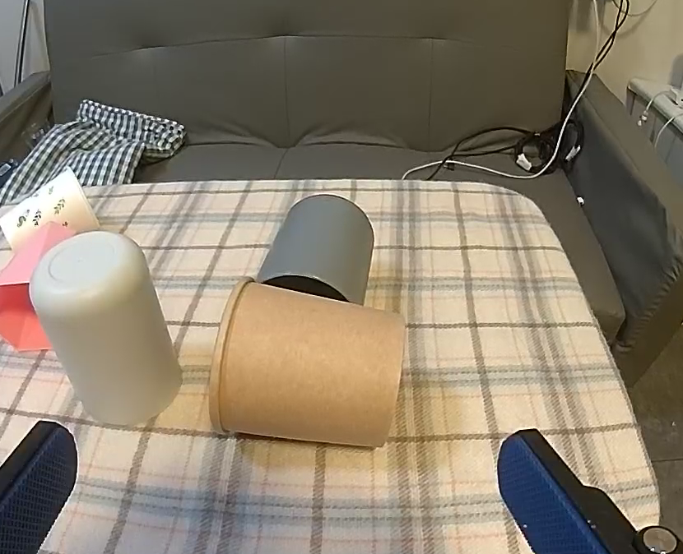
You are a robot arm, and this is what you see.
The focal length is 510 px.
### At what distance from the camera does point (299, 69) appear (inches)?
It's about 38.1 in away.

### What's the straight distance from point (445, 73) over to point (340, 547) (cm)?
About 92.2 cm.

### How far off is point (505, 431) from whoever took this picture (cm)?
It's 28.3 cm away.

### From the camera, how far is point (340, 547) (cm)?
It's roughly 22.7 cm from the lens.

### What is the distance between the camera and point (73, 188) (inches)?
Depth: 15.3 in.

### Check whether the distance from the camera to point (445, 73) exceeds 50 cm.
yes

